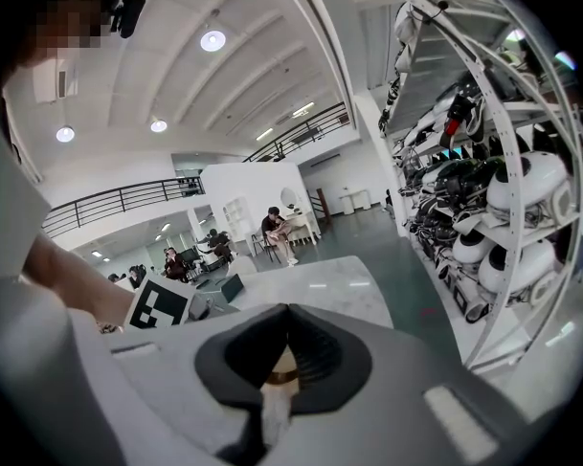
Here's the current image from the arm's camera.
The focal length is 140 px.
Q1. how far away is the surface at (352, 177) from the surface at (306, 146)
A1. Around 214.5 centimetres.

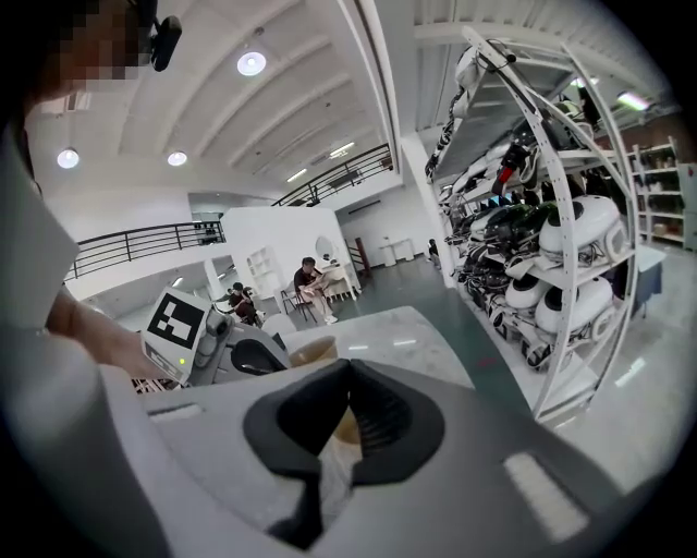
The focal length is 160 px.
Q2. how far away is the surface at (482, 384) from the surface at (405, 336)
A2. Around 95.5 centimetres.

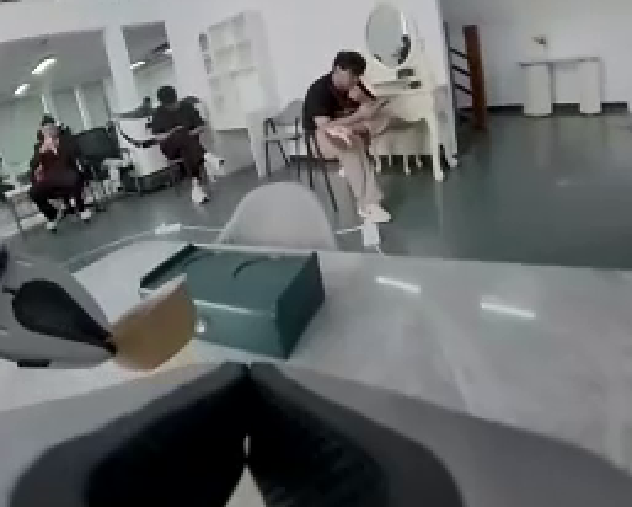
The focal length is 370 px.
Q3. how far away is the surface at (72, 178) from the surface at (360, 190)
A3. Around 314.0 centimetres.

